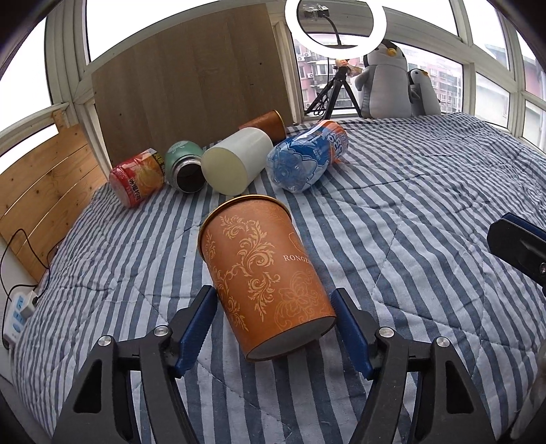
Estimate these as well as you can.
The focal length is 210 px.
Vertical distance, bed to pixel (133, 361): 6.9 cm
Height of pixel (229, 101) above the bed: 10.5 cm
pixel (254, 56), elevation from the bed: 21.4 cm
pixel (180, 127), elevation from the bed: 7.8 cm
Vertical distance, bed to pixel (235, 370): 0.0 cm
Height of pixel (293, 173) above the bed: 2.8 cm
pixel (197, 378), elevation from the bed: 0.0 cm
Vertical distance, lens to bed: 13.4 cm
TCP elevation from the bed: 2.3 cm
